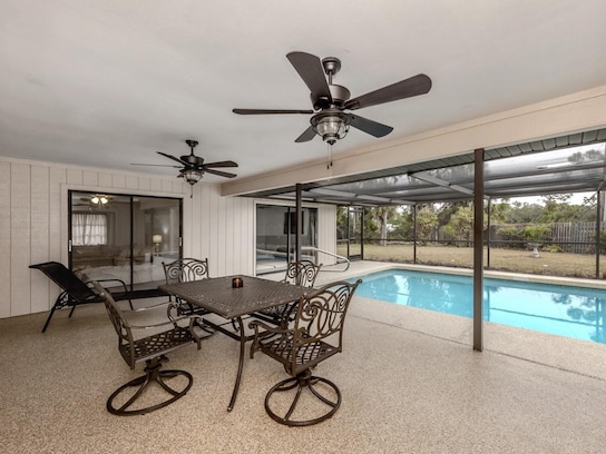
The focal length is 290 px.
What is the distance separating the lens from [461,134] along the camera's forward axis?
303 centimetres

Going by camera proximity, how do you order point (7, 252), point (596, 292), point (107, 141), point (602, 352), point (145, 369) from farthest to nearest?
point (596, 292), point (7, 252), point (107, 141), point (602, 352), point (145, 369)

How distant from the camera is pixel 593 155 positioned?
3.77m

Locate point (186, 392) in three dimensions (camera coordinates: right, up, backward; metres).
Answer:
(-0.91, -1.31, -2.25)

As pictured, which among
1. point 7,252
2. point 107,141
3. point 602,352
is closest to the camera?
point 602,352

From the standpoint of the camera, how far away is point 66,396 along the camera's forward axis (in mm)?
2256

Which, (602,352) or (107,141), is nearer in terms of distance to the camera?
(602,352)

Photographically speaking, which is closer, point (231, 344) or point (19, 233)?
point (231, 344)

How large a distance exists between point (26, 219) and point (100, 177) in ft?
3.97

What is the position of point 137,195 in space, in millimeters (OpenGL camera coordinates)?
(-3088, 574, -5646)

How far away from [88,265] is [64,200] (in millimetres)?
1139

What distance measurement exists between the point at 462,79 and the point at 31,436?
3.77 meters

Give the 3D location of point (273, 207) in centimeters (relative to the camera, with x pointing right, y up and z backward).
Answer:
(-80, 53, -832)

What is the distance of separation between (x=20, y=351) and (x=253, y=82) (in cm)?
366

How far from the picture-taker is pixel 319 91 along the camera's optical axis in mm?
1738

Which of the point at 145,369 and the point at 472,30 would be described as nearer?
the point at 472,30

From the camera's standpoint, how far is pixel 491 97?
2413 mm

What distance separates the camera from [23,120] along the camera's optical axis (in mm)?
3108

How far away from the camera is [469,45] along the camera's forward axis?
1759 millimetres

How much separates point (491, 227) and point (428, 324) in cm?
631

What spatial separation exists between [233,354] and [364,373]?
1358 mm

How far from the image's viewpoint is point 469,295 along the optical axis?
6303 mm

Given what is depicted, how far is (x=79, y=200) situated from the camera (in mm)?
5130
